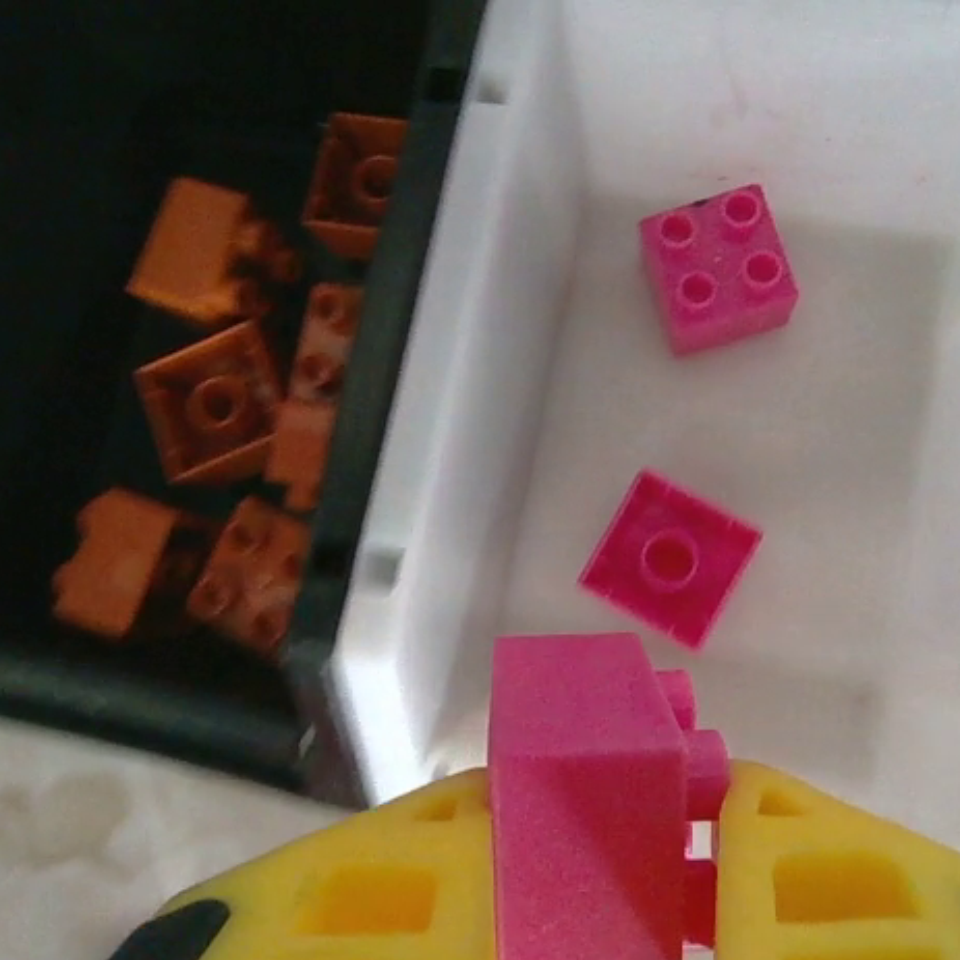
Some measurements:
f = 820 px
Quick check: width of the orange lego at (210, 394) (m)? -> 0.034 m
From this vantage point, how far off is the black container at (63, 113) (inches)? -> 7.6 in
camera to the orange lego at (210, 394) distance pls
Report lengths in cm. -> 20.5 cm
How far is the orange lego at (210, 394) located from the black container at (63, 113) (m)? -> 0.073 m
